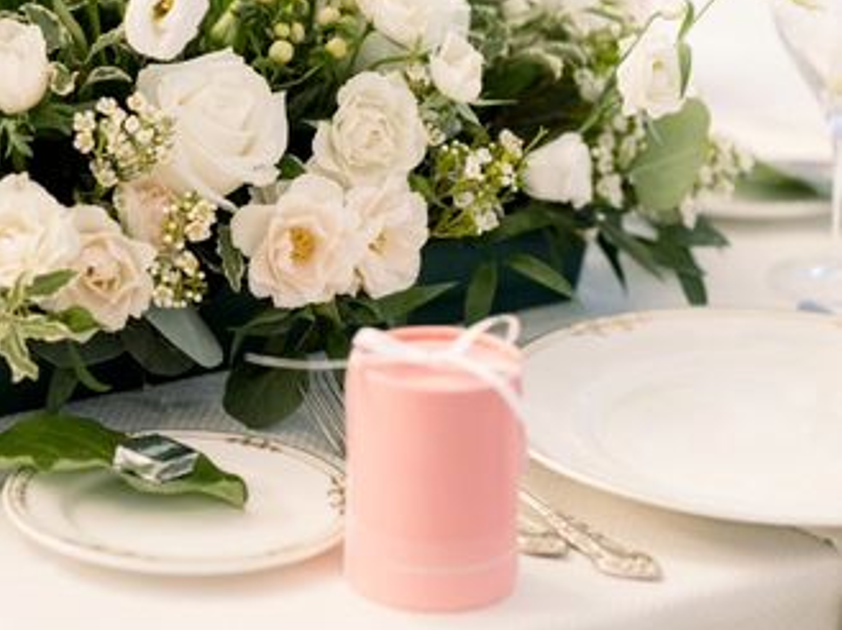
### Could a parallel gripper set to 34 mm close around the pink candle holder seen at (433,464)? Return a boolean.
False

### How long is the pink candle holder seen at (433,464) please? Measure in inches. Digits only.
4.5

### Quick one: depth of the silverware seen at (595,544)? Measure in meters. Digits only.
1.563

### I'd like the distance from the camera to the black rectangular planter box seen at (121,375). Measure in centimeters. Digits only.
172.5

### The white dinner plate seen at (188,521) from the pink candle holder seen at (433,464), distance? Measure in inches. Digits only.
5.6

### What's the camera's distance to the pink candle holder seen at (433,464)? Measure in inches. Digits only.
58.2

